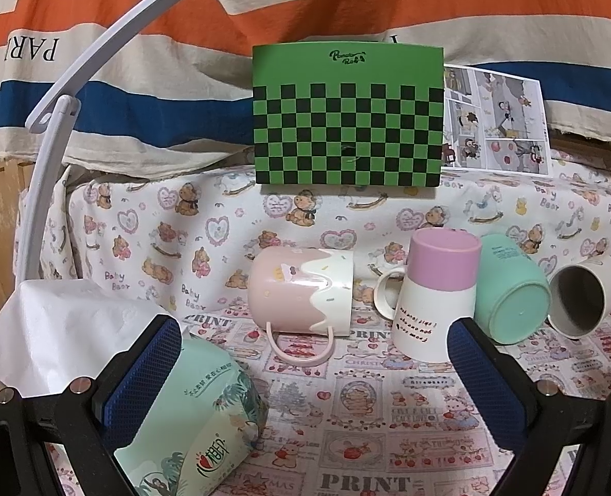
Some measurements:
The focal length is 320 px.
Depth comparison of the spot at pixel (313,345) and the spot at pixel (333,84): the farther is the spot at pixel (313,345).
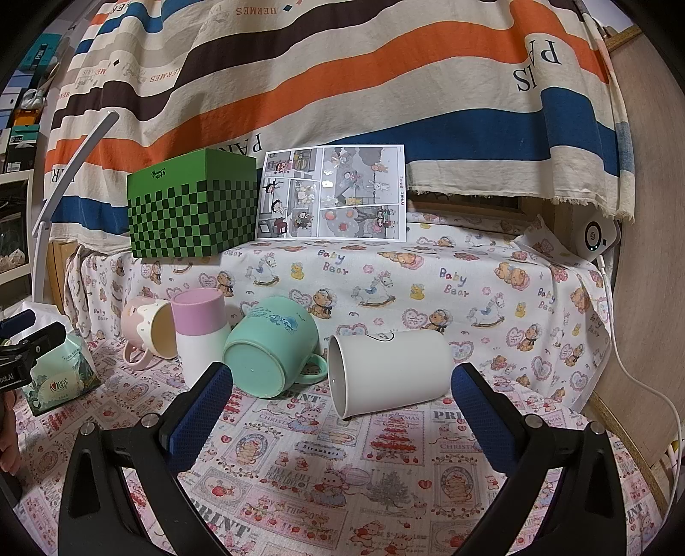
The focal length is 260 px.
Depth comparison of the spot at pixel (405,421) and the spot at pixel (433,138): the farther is the spot at pixel (433,138).
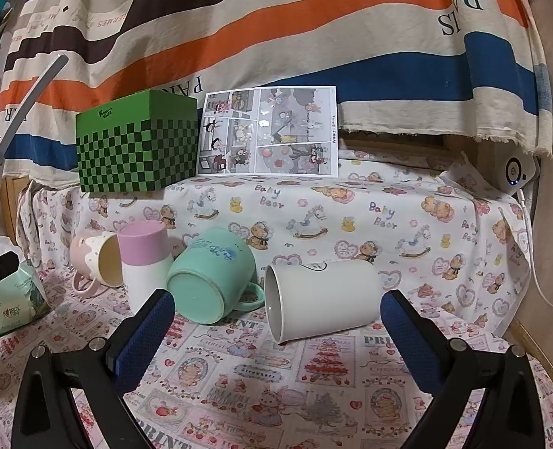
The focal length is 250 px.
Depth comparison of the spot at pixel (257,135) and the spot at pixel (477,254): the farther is the spot at pixel (257,135).
